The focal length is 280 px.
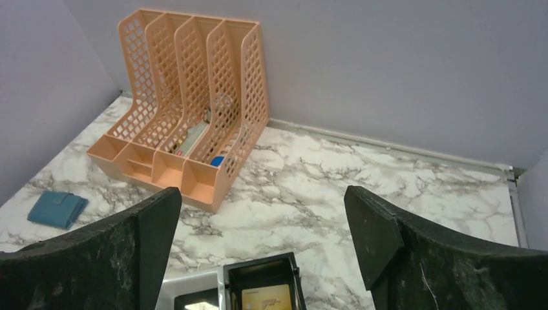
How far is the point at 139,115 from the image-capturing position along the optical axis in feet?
2.495

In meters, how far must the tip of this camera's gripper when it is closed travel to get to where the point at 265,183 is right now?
0.511

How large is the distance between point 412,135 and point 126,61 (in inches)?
28.19

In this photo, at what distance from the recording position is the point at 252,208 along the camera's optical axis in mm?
617

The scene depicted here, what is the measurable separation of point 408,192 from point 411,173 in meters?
0.055

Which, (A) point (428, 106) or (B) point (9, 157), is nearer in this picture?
(A) point (428, 106)

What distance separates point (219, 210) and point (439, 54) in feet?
1.756

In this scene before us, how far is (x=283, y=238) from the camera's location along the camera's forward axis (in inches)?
22.43

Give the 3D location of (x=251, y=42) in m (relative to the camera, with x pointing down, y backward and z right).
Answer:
(-0.240, -0.585, -0.051)

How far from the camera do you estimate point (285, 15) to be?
56.0 cm

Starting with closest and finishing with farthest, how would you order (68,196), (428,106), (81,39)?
(428,106) → (68,196) → (81,39)

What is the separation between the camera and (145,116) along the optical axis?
78.1cm

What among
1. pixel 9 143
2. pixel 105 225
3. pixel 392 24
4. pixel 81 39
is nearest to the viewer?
pixel 105 225

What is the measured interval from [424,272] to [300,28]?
575mm

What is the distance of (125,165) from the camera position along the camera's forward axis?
2.147ft

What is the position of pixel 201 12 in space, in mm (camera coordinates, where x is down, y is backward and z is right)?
(-323, -623, -168)

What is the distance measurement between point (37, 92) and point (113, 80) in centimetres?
23.7

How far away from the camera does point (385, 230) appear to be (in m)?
0.099

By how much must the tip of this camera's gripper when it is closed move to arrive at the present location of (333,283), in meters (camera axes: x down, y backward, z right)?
(0.213, -0.359, 0.111)

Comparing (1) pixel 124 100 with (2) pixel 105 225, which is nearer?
(2) pixel 105 225

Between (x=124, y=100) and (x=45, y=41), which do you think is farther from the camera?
(x=124, y=100)

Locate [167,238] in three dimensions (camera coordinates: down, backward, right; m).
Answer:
(0.038, -0.129, -0.050)

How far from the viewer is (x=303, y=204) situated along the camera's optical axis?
0.616m

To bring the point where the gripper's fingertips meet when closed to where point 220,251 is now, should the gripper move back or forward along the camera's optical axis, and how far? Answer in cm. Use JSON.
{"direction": "forward", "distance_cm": 41.1}

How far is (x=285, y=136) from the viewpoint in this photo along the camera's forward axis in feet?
2.455

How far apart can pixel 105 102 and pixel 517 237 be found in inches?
45.60

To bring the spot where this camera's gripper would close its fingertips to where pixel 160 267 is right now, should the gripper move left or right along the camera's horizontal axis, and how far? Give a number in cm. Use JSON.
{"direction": "left", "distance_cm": 4.3}
